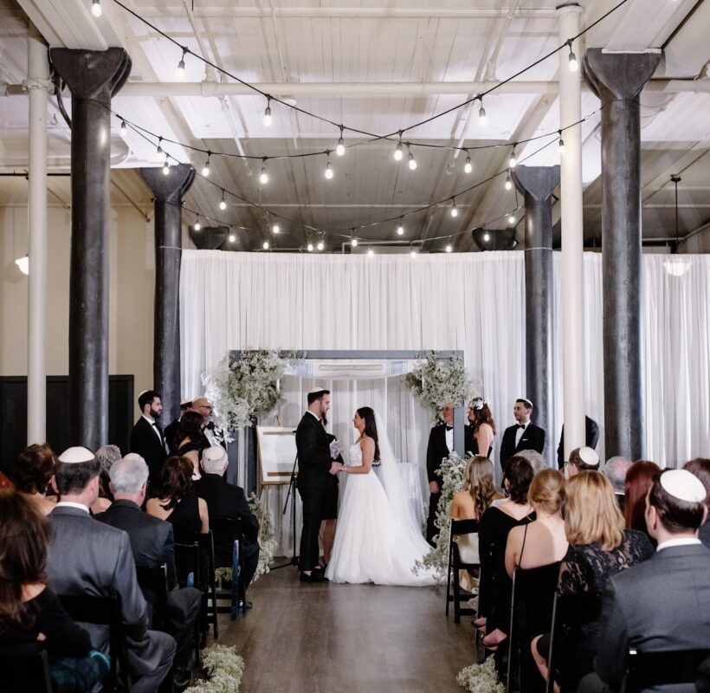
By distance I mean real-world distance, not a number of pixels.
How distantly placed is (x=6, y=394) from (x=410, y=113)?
736 centimetres

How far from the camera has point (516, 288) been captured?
1119 centimetres

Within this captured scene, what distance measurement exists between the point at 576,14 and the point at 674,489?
5.61m

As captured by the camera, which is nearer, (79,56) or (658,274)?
(79,56)

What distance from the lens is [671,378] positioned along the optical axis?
1117cm

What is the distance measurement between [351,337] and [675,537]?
8.67 meters

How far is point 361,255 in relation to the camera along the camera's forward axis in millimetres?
11133

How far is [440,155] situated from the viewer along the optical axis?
39.2 feet

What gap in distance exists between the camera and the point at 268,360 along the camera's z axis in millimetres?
9109

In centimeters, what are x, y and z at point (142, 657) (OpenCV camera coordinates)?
(-89, 130, 356)

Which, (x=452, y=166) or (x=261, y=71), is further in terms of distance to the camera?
(x=452, y=166)

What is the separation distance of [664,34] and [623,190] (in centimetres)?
130

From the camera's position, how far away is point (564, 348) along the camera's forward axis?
739cm

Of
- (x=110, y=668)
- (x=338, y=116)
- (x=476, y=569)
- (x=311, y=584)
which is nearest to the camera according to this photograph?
(x=110, y=668)

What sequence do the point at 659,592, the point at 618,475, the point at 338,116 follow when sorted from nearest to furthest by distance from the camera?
the point at 659,592 → the point at 618,475 → the point at 338,116

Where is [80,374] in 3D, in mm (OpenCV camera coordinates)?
(-2304, 237, 7168)

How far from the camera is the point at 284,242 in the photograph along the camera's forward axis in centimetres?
1775

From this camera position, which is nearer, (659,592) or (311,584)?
(659,592)

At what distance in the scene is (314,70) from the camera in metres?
8.58

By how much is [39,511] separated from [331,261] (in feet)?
28.9

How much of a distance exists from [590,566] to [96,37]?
5933mm

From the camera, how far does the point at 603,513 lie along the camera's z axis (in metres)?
3.40

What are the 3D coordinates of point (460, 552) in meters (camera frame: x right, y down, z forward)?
(0.79, 1.54, 6.38)
